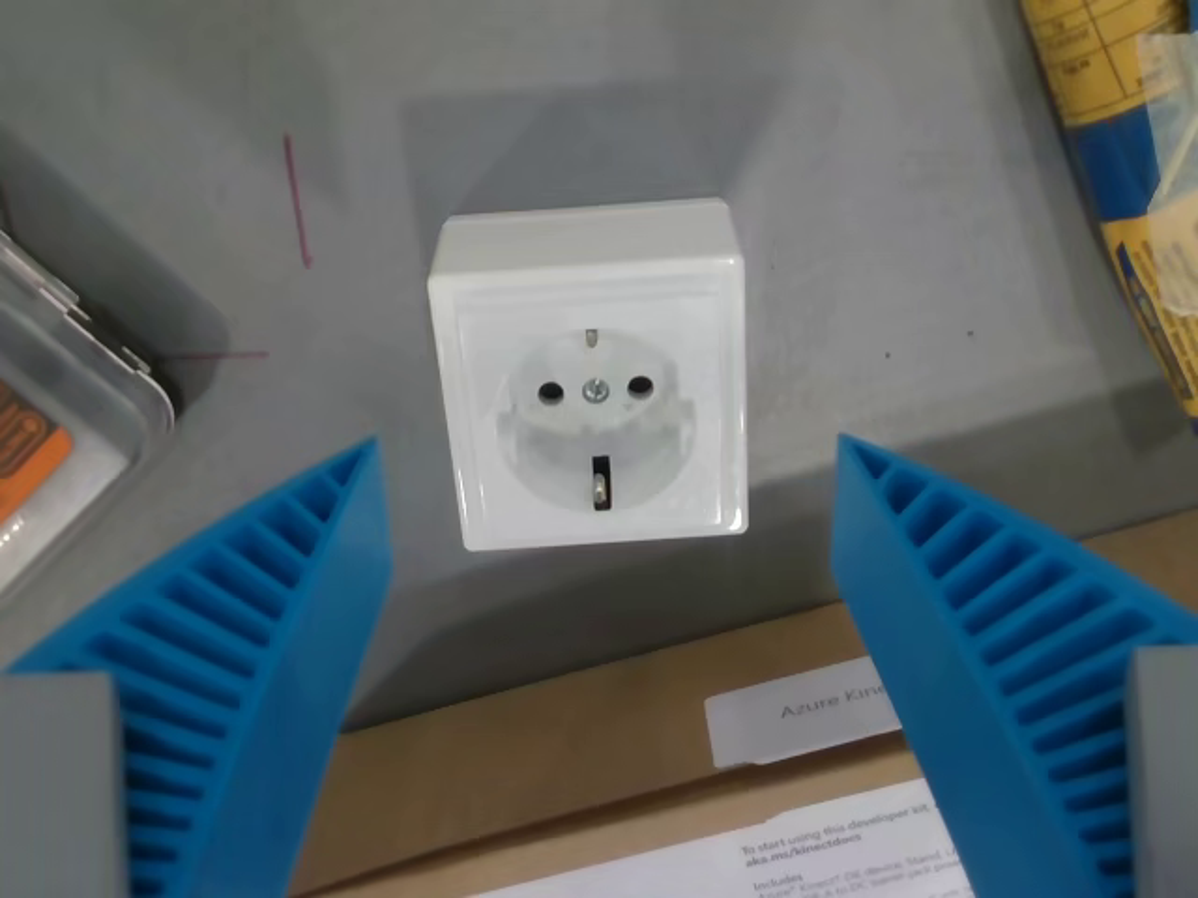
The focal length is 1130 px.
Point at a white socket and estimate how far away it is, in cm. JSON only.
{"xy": [588, 326], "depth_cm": 21.7}
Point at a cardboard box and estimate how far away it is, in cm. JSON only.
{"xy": [584, 767], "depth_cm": 27.1}
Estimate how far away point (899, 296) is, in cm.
26.8
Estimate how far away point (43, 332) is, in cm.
24.9
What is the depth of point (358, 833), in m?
0.277
